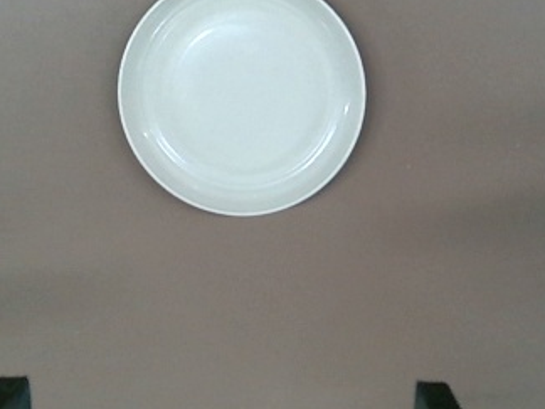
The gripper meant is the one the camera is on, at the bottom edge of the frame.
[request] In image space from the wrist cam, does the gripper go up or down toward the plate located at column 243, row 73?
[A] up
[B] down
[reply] A
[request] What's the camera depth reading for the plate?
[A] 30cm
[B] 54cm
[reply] B
